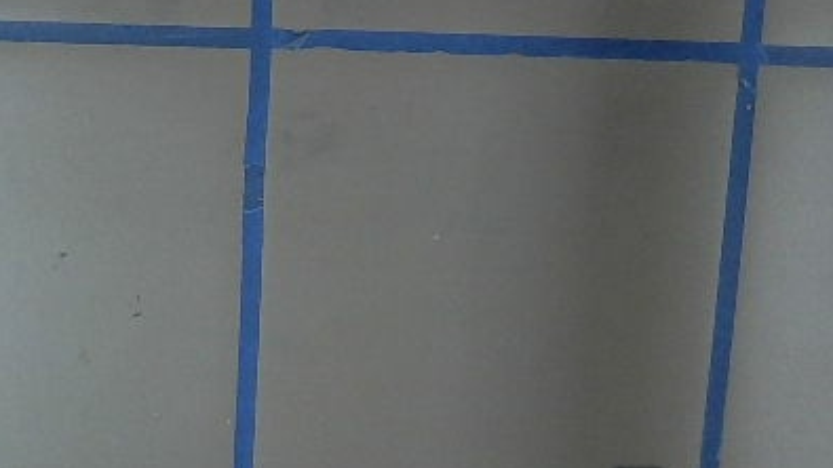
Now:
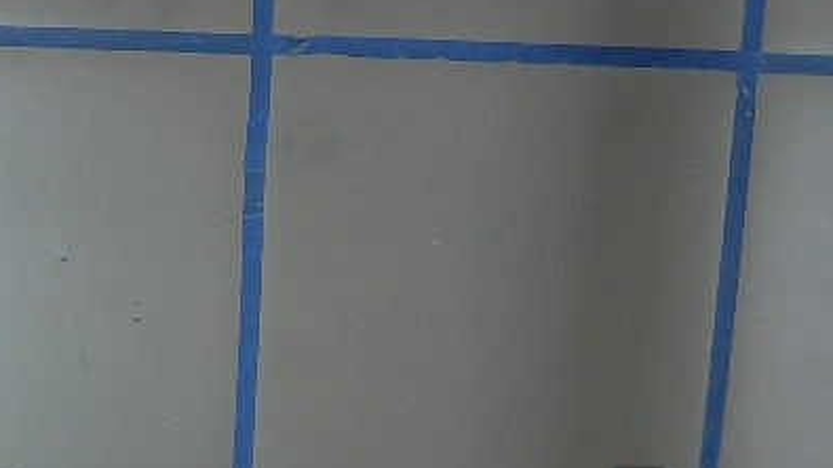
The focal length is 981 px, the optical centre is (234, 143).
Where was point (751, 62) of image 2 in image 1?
[752, 54]
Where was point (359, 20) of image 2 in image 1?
[358, 13]
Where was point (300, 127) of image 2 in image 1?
[300, 121]
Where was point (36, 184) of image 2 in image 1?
[36, 179]
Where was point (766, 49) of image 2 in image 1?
[767, 41]
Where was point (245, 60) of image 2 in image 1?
[244, 54]
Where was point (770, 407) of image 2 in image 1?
[771, 401]
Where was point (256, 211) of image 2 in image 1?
[255, 206]
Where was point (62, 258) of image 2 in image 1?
[61, 253]
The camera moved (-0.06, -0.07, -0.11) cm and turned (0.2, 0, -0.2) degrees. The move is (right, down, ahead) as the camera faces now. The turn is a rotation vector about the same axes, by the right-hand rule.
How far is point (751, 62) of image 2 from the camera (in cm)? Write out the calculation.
Match in image 1: (752, 54)
Lens distortion: small
Without the rotation = (752, 54) rotated by (-0.2, 0, 0.2) degrees = (752, 59)
Disparity in y = 59 - 62 = -3 px, too small to triangulate
Depth ≈ 47.7 cm
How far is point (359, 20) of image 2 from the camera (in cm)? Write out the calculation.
Match in image 1: (358, 13)
Lens distortion: small
Without the rotation = (358, 13) rotated by (-0.2, 0, 0.2) degrees = (358, 17)
Disparity in y = 17 - 20 = -3 px, too small to triangulate
Depth ≈ 47.5 cm
